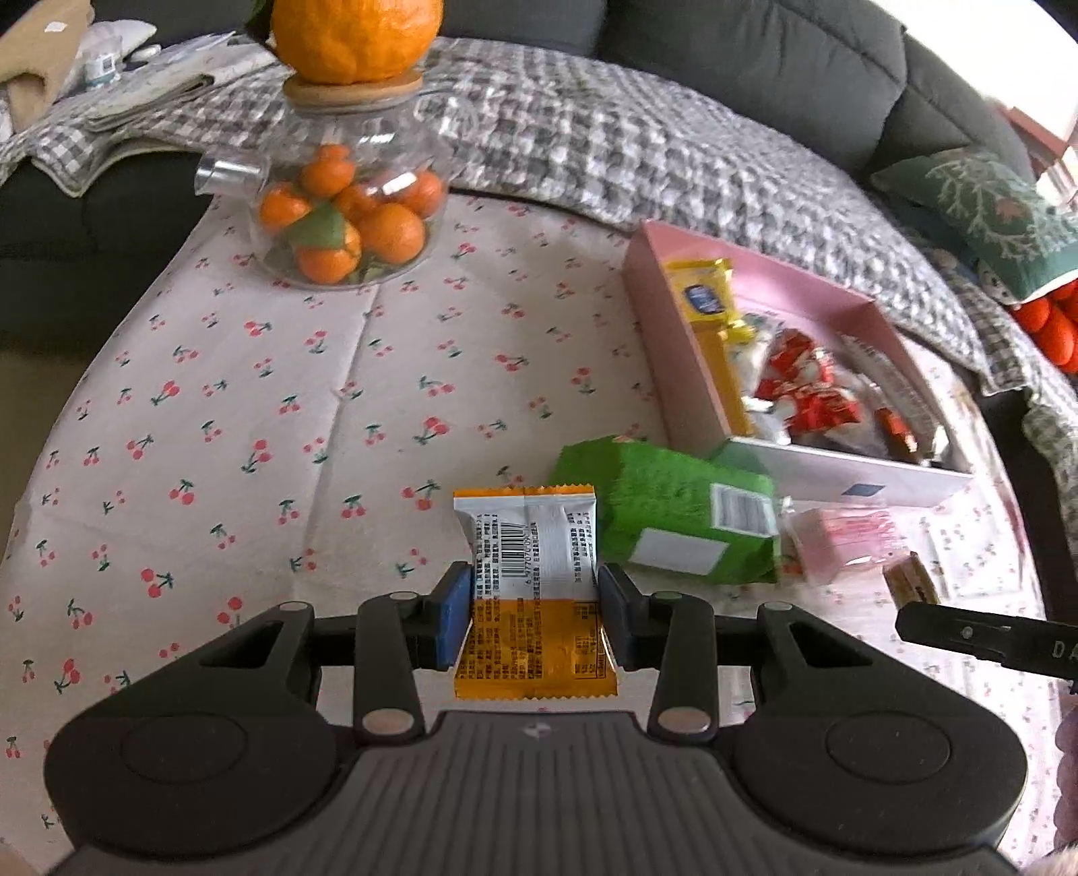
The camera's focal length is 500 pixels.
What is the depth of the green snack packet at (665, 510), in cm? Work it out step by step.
Physical span ≈ 4.8 cm
Edges: (655, 566), (677, 453)
Span in pixels = √((677 − 655)² + (566 − 453)²) = 115 px
Distance from the camera = focal length × physical span ÷ span in pixels = 500 × 4.8 ÷ 115 = 20.9 cm
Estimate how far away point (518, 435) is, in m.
0.246
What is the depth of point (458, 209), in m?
0.344
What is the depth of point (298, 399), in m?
0.229
